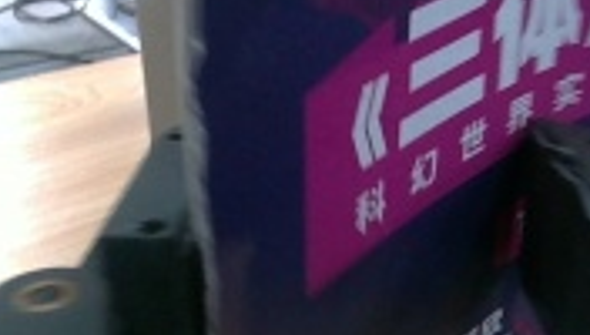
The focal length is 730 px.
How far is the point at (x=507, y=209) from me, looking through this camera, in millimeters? 98 mm
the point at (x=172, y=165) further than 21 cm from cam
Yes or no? No
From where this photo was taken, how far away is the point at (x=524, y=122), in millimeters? 95 mm
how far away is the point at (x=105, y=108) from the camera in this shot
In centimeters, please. 46.5 cm
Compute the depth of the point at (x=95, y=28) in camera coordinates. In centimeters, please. 206.1 cm
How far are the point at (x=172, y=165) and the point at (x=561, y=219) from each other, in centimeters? 4.9 cm
